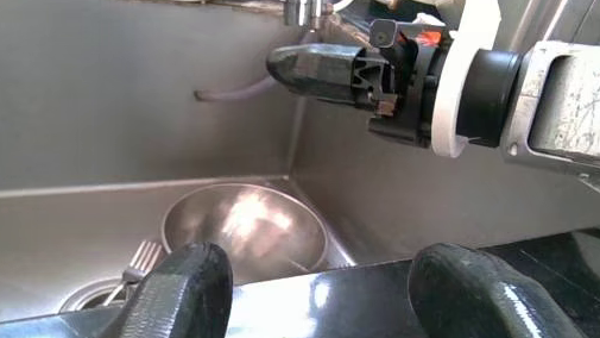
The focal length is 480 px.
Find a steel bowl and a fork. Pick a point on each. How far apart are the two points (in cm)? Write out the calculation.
Steel bowl: at (271, 237), depth ≈ 54.9 cm
Fork: at (147, 255), depth ≈ 48.5 cm
Gap across the image ≈ 12.4 cm
Depth gap = 54.9 - 48.5 = 6.4 cm
Total distance = √(gap across the image² + depth gap²) = √(12.4² + 6.4²) = 14.0 cm
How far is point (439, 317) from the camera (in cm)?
9.2
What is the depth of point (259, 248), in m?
0.534
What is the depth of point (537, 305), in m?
0.069
